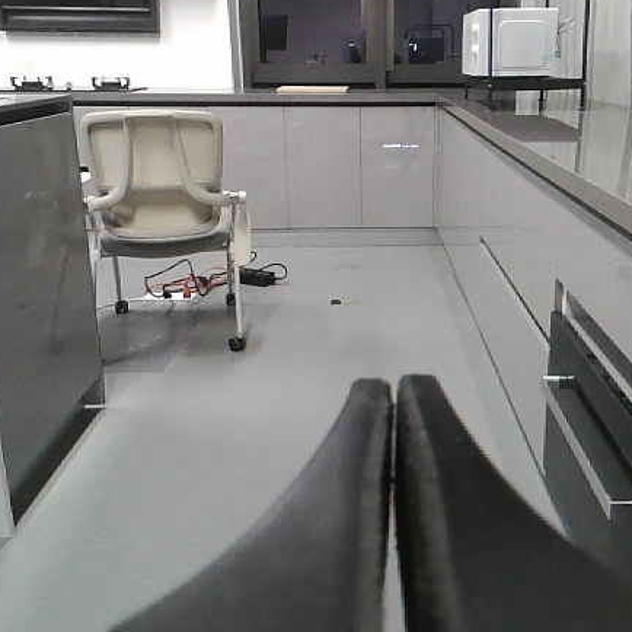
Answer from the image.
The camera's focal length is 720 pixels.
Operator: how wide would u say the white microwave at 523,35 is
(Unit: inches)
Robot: 9.7
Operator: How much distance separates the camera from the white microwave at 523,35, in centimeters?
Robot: 270.0
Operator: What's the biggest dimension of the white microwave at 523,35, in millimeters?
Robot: 372
